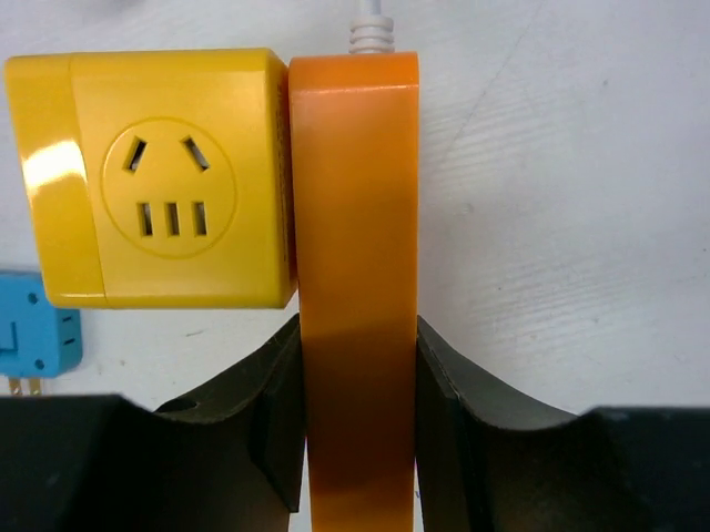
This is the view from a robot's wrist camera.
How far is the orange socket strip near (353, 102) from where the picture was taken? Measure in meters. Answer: Estimated at 0.100 m.
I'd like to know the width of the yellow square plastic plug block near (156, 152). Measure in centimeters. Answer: roughly 6.0 cm
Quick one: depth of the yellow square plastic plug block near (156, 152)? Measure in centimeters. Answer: Approximately 9.4 cm.
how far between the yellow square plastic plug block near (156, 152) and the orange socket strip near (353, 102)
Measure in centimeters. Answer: ~4.5 cm
